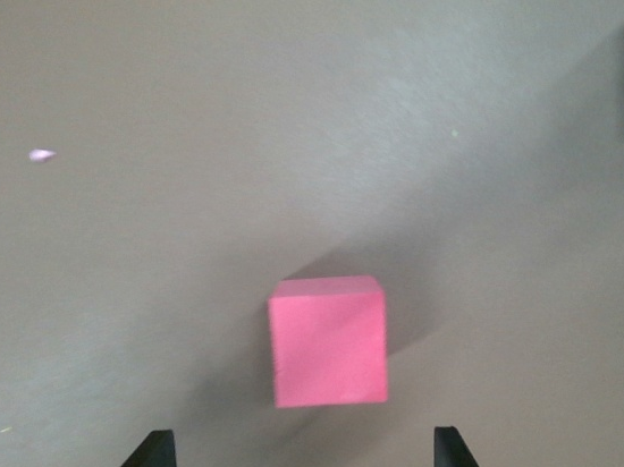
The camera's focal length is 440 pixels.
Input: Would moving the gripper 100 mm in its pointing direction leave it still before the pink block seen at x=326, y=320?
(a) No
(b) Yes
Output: (a)
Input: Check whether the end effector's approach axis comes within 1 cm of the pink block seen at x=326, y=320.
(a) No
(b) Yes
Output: (a)
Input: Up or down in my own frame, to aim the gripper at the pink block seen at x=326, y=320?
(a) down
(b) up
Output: (b)
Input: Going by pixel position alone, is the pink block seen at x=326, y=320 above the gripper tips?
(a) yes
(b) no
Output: (a)
